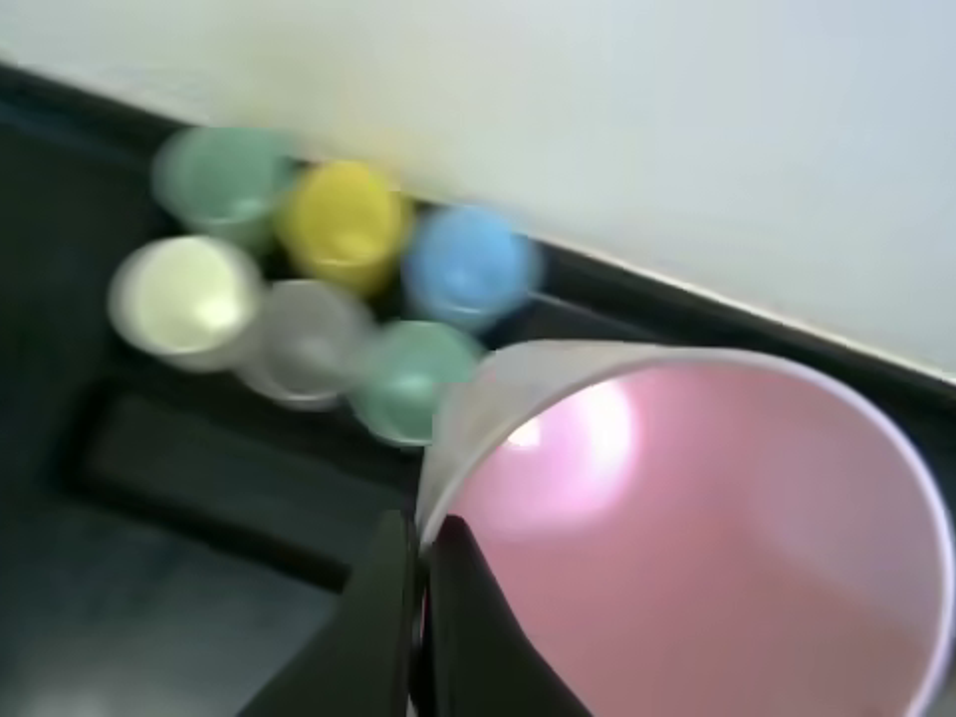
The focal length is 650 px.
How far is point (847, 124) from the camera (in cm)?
29.3
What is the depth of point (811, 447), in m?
0.109
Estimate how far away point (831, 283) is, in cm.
38.6
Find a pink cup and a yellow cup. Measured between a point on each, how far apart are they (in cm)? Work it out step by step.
Pink cup: at (694, 496), depth: about 13.7 cm
Yellow cup: at (345, 222), depth: about 42.8 cm
Difference across the image: about 15.2 cm
Depth difference = 42.8 - 13.7 = 29.1 cm
Straight-line distance = sqrt(difference across the image^2 + depth difference^2) = sqrt(15.2^2 + 29.1^2) = 32.8 cm
